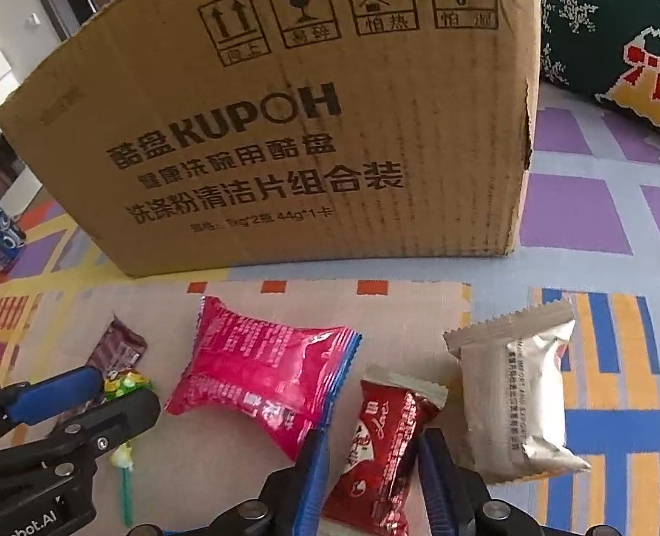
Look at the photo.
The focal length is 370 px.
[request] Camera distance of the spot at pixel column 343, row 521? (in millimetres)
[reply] The camera is 102 millimetres from the spot at pixel column 343, row 521.
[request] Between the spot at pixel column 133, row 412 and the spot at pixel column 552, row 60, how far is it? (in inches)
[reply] Roughly 14.0 inches.
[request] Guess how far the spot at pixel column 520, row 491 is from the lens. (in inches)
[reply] Estimated at 3.9 inches.
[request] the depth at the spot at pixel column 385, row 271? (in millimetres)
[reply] Roughly 172 millimetres from the viewpoint.
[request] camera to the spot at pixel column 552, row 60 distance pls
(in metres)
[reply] It's roughly 0.228 metres from the lens.
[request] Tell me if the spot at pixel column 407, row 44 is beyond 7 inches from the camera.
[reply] no
